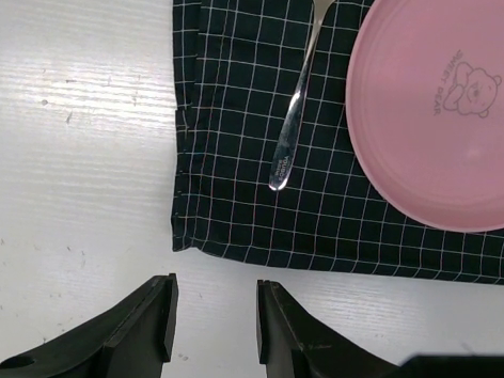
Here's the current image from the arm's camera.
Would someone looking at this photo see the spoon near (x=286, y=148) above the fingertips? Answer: Yep
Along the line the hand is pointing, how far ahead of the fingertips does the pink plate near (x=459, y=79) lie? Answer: 7.7 in
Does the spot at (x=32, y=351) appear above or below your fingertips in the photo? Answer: Below
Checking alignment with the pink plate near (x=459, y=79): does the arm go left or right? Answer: Right
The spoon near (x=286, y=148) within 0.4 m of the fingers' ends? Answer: Yep
